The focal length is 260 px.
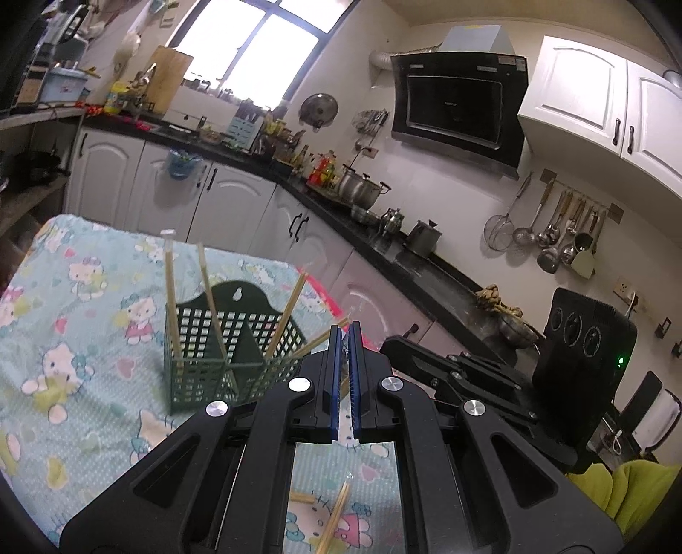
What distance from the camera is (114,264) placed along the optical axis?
372 mm

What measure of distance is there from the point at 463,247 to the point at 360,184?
1.954 feet

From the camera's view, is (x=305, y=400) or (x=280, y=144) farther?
(x=280, y=144)

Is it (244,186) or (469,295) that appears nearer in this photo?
(469,295)

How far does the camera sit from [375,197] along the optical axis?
1.33 meters

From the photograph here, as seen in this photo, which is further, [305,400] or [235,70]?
[235,70]

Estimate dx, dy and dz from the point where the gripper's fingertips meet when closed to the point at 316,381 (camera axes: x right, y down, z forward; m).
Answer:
(-0.008, 0.002, -0.047)

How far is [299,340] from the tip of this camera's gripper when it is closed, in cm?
22.0

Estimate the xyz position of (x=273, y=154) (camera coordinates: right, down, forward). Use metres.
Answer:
(-0.470, -0.835, 1.689)

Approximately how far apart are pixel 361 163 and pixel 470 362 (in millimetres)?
1829

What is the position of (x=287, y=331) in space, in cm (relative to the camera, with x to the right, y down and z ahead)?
(-7.3, 8.3, 35.8)

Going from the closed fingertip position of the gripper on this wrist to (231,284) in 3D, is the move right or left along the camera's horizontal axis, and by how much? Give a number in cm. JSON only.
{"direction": "left", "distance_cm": 12.5}

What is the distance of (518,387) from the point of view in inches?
5.57

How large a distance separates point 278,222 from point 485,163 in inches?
43.25

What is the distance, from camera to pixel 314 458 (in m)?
0.29

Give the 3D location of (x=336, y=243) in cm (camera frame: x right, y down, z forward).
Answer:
(-1.6, -10.4, 96.3)

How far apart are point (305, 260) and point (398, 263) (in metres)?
0.47

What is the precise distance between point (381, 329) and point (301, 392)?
69.6 cm

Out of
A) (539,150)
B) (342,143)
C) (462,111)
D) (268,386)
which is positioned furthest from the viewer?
(342,143)

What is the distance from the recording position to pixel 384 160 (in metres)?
1.62

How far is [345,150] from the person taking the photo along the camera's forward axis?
190.6 cm

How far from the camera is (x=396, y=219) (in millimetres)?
1188

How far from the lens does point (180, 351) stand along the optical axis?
22.3 cm

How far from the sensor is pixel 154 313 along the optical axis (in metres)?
0.35

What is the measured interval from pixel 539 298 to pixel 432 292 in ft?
1.95

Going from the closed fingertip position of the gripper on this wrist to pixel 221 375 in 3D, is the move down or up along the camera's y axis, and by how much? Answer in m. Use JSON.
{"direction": "down", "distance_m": 0.079}

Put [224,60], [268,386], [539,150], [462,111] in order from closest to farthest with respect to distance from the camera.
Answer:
1. [268,386]
2. [539,150]
3. [462,111]
4. [224,60]
